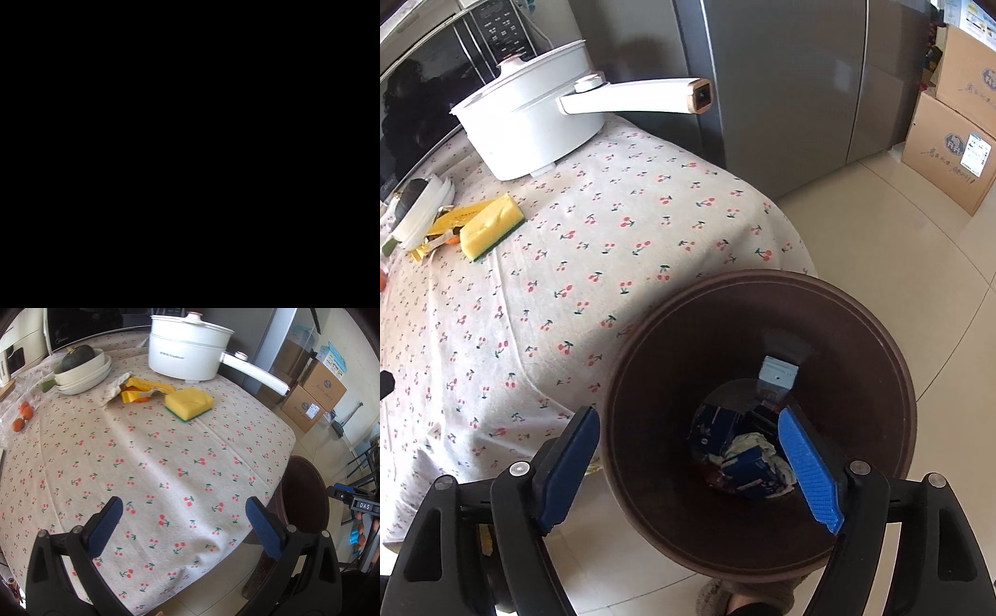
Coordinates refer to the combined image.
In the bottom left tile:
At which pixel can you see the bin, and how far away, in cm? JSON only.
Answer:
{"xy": [306, 497], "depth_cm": 35.5}

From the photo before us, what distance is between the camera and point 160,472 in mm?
206

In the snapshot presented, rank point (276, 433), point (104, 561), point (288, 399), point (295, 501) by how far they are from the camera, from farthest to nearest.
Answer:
point (288, 399) → point (295, 501) → point (276, 433) → point (104, 561)

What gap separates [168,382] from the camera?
347 mm

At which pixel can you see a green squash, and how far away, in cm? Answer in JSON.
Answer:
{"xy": [80, 356], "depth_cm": 22.2}

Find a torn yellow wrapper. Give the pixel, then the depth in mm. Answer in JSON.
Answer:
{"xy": [142, 387], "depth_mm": 236}

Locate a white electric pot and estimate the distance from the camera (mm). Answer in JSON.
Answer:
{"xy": [187, 360], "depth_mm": 299}

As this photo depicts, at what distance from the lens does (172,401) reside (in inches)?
10.00

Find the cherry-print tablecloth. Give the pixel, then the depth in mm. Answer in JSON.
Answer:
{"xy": [154, 462], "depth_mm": 211}

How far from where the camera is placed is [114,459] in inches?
8.36

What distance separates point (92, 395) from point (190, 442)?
269 mm

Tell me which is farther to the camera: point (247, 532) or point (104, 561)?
point (247, 532)

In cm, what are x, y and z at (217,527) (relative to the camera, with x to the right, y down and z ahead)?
(4.4, 9.1, 16.9)

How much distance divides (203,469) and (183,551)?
0.120 meters

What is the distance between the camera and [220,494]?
19.8 cm

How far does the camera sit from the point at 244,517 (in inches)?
7.18

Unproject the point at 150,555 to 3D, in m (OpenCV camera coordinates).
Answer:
(-0.041, 0.123, 0.150)

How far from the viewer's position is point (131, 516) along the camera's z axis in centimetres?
17.2

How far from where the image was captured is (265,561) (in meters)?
0.378

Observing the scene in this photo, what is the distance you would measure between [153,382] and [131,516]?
0.279 meters

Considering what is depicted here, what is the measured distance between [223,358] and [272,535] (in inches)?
16.23

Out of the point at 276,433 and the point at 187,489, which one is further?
the point at 276,433

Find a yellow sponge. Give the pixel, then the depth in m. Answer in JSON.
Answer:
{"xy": [188, 402], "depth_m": 0.257}
